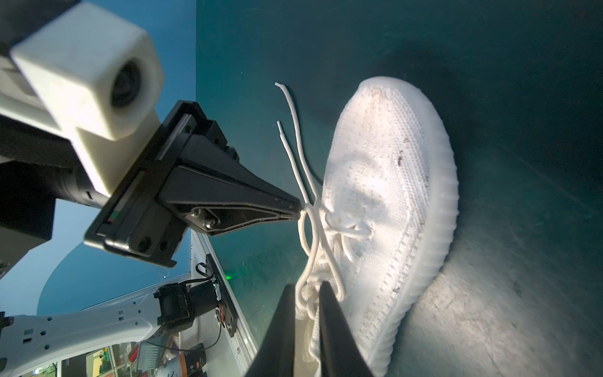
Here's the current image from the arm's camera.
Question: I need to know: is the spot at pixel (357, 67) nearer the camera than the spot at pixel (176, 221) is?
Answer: No.

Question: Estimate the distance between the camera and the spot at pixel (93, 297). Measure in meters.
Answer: ~0.630m.

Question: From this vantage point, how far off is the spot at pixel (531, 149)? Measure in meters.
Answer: ~0.104m.

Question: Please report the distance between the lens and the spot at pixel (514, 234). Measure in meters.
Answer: ~0.112m.

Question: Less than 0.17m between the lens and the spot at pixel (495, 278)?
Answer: Yes.

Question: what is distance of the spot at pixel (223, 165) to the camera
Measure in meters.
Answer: ~0.125m.

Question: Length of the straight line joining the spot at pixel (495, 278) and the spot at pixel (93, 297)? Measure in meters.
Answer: ~0.943m.

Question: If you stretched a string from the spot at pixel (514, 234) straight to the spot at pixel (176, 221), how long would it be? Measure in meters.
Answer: ~0.197m.

